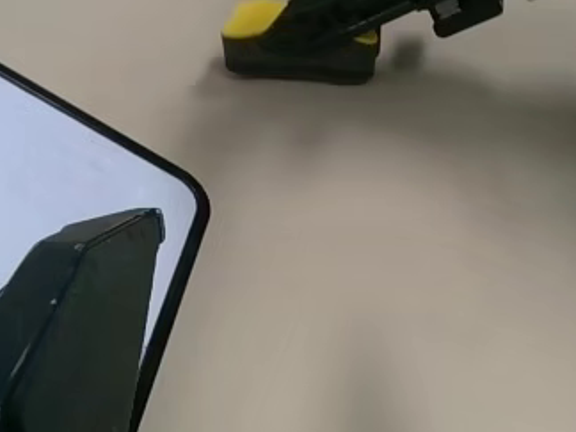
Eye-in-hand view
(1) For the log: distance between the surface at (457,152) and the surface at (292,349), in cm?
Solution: 10.8 cm
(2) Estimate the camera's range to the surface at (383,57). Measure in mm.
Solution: 317 mm
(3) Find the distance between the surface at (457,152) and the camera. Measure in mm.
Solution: 259 mm
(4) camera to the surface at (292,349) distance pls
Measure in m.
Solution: 0.195 m
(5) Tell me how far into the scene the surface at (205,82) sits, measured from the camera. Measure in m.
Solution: 0.304 m
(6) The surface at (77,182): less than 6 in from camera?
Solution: no
